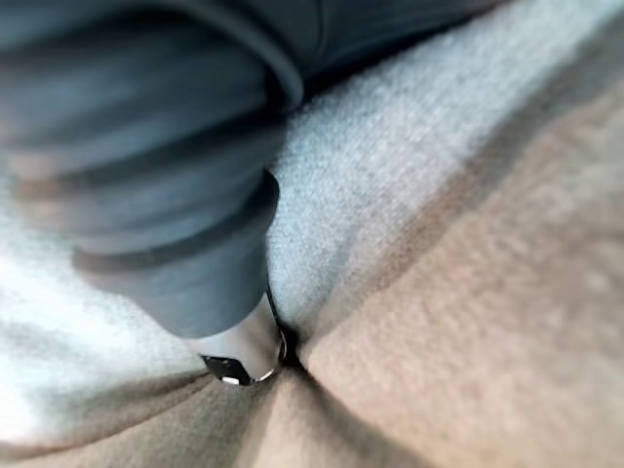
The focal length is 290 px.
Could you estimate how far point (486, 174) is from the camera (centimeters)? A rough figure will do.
5 cm from the camera.
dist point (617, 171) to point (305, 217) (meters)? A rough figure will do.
0.05 m or so.
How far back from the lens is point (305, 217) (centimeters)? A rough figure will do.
About 7 cm.
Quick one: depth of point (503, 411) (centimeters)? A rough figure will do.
About 3 cm from the camera.
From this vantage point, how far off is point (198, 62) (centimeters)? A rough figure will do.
The depth is 4 cm.
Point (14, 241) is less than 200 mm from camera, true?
Yes.
